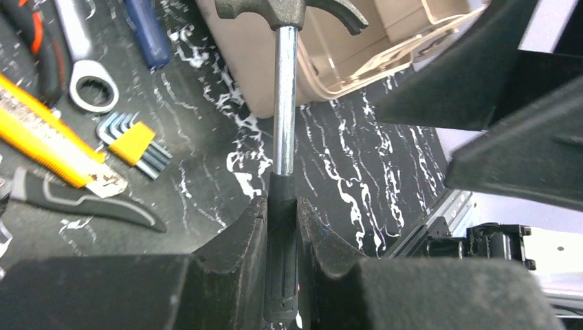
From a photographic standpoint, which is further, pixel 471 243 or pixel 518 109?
pixel 471 243

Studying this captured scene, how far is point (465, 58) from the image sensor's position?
163 millimetres

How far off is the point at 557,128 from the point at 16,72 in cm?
30.1

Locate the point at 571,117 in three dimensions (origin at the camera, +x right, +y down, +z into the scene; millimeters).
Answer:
(93, -16, 95)

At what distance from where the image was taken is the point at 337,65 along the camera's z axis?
0.436 metres

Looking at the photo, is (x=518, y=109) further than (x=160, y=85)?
No

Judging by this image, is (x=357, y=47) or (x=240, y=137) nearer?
(x=240, y=137)

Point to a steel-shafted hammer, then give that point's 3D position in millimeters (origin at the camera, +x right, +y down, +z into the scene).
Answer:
[284,103], at (-1, -27, 124)

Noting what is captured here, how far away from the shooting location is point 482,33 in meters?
0.156

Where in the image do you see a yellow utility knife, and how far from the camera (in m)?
(48, 137), 0.196 m

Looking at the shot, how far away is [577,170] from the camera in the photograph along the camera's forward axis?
104 millimetres

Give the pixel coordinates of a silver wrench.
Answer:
(89, 82)

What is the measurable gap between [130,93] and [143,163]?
2.45 inches

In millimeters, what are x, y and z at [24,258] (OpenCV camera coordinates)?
(-167, 57, 187)

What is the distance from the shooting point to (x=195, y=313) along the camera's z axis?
0.129ft

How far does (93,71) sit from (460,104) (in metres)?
0.260

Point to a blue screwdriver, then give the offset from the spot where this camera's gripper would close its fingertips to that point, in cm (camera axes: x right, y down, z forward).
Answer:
(148,34), offset (-11.8, -13.4, 10.8)

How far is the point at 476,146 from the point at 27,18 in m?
0.277

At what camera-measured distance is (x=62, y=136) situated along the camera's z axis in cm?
20.1

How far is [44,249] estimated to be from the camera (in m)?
0.193

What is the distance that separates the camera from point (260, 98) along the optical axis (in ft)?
0.984
